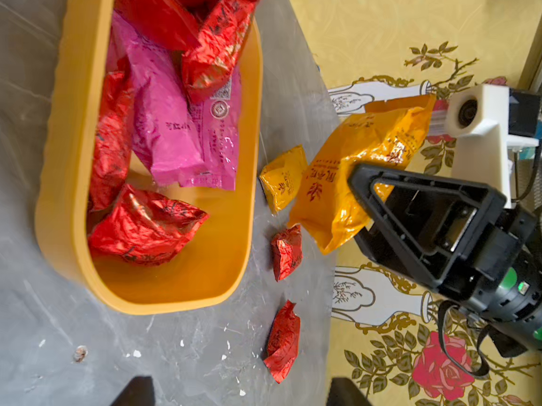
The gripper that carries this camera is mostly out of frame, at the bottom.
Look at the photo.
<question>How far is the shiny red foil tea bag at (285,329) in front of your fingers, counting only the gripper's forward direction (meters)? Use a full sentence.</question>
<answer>The along-axis distance from the fingertips to the shiny red foil tea bag at (285,329) works out to 0.279 m.</answer>
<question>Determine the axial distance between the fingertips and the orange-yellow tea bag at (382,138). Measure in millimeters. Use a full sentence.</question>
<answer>In the pointing direction, the distance still to close between the jaws and the orange-yellow tea bag at (382,138) is 141 mm.</answer>
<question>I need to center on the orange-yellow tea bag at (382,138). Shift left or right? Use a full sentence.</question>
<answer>To center on the orange-yellow tea bag at (382,138), the arm must translate right.</answer>
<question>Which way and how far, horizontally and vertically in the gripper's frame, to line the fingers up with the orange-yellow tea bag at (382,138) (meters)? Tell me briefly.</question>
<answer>Move the gripper 0.095 m right and 0.039 m up.</answer>
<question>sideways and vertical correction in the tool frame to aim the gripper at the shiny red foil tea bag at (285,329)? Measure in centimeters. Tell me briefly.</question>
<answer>Move 7.4 cm right and 25.8 cm down.</answer>
